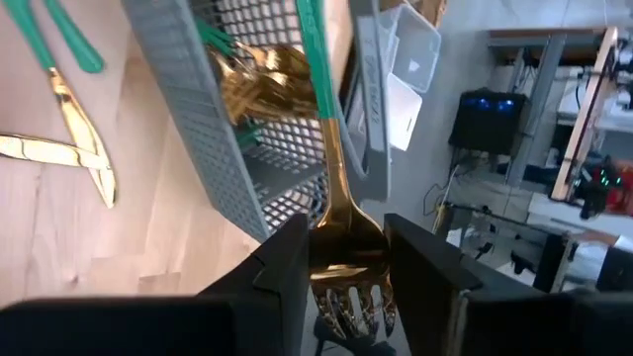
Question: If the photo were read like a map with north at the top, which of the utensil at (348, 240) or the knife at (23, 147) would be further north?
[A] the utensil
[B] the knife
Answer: B

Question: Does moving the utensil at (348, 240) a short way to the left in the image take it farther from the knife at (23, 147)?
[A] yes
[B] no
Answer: B

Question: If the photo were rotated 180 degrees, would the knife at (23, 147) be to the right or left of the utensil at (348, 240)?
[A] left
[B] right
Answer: B

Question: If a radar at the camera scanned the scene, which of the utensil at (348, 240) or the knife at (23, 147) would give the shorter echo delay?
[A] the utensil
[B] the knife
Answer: A

